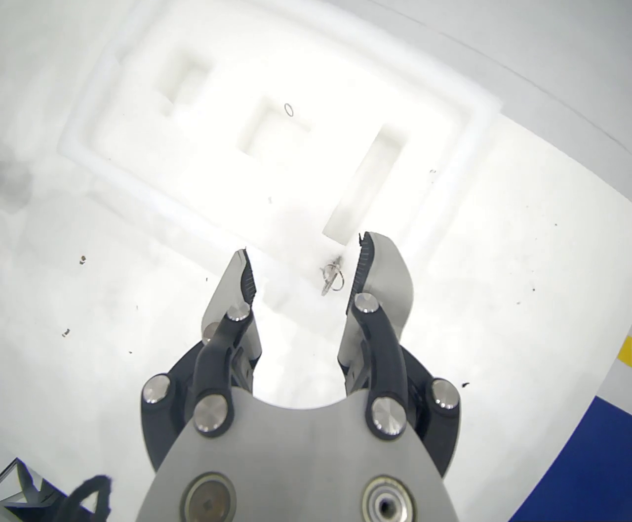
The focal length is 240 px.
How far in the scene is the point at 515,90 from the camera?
22.4 cm

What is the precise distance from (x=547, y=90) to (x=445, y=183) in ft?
0.62

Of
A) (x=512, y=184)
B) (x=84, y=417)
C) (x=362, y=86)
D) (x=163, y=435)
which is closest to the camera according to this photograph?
(x=163, y=435)

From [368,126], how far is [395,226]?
8.4 cm

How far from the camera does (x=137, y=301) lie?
233 mm

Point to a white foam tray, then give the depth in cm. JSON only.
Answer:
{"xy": [458, 163], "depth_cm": 18.8}

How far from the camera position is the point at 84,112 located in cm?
18.7

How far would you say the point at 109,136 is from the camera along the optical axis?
0.19 metres

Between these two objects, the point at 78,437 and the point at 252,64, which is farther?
the point at 78,437

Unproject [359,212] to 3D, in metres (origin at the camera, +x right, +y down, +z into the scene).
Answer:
(0.040, -0.033, 0.192)

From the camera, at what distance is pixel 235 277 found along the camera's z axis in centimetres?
10.4

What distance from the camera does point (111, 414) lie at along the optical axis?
23.8 cm

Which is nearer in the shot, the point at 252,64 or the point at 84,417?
the point at 252,64

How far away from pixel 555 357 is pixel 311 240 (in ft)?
0.91

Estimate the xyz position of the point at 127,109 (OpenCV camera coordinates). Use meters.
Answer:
(-0.155, -0.123, 0.191)

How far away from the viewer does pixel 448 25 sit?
0.23 m

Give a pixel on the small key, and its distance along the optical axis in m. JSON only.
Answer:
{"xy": [330, 278], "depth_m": 0.191}

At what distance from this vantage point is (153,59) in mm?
191

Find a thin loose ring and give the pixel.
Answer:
(288, 108)

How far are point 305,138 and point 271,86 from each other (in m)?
0.05
